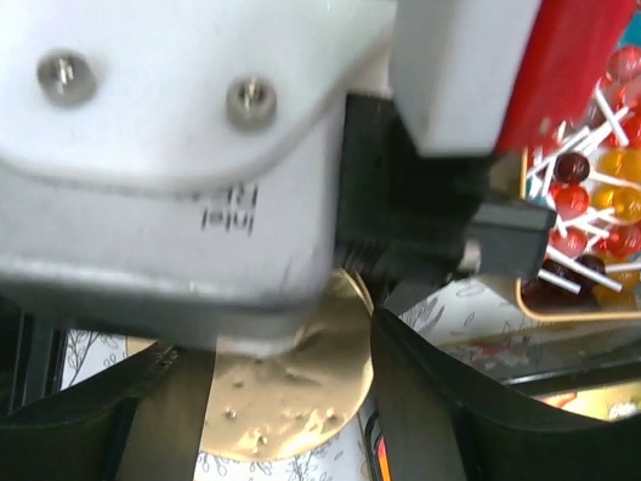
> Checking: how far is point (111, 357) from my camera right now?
~8.7 inches.
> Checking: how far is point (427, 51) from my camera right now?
~1.7 inches.
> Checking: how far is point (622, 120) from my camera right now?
~8.1 inches.
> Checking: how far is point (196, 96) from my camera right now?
~2.0 inches.
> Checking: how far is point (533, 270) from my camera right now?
~4.5 inches.
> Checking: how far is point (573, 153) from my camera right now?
~7.9 inches.
